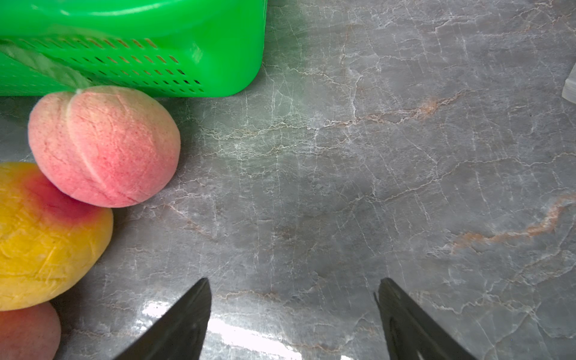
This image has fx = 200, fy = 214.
<question>i need the depth for the point at column 454, row 66
Use a full sentence.</question>
<answer>The distance between the camera and the point at column 454, row 66 comes out to 17.7 cm.</answer>
<question>What's the 3D distance the point at column 364, row 113 to the point at column 380, row 110? Use a full sentence.</question>
<answer>The actual distance between the point at column 364, row 113 and the point at column 380, row 110 is close to 1.3 cm.</answer>
<question>Could you estimate how far the point at column 454, row 143 is from the camera? Use a full sentence.</question>
<answer>Seen from the camera, the point at column 454, row 143 lies at a depth of 16.3 cm.</answer>
<question>Tell me how far into the scene the point at column 364, row 113 sits, measured from the camera. Use a full sentence.</question>
<answer>The distance between the lens and the point at column 364, row 113 is 17.3 cm.</answer>
<question>Please determine how far apart the point at column 428, row 51 and the point at column 454, row 143 are. Use a full sentence.</question>
<answer>Measured in 3D, the distance from the point at column 428, row 51 to the point at column 454, row 143 is 8.2 cm.</answer>
<question>Quick one: depth of the point at column 321, row 178? Use a full sentence.</question>
<answer>Seen from the camera, the point at column 321, row 178 lies at a depth of 16.3 cm.</answer>
<question>For this image, determine the depth of the point at column 380, row 110. Use a full sentence.</question>
<answer>The distance from the camera to the point at column 380, row 110 is 17.3 cm.</answer>
<question>How far is the point at column 321, row 178 located from the point at column 454, row 66? Use a full sentence.</question>
<answer>distance from the point at column 321, row 178 to the point at column 454, row 66 is roughly 15.1 cm</answer>
